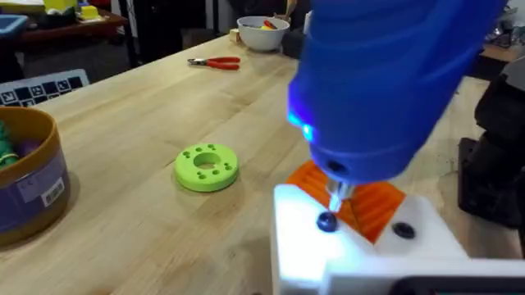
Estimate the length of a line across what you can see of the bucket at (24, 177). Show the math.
Physical span ≈ 14.4 cm
Opposite edges: (35, 109), (35, 233)
Apparent span = 233 − 109 = 124 px
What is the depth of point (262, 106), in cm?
60.7
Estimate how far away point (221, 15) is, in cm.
268.6
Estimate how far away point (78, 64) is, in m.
2.998
